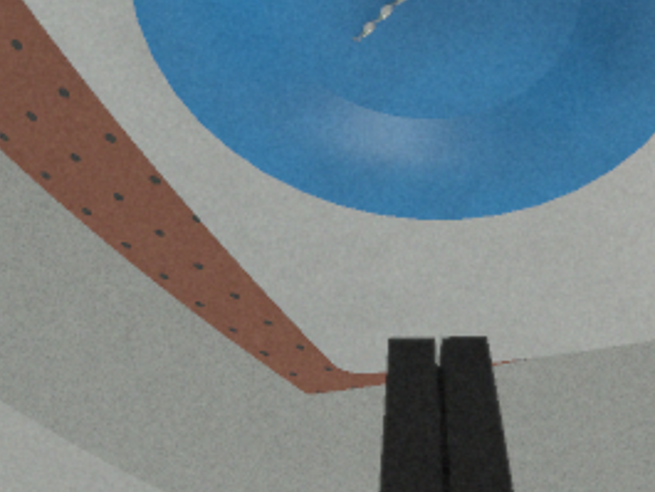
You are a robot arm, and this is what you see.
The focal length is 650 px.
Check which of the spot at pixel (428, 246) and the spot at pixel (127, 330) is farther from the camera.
The spot at pixel (127, 330)
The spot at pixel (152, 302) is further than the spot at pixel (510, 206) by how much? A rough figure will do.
Around 2198 mm
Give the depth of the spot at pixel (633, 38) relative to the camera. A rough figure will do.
Around 185 mm
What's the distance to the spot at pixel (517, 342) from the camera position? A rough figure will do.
Around 367 mm
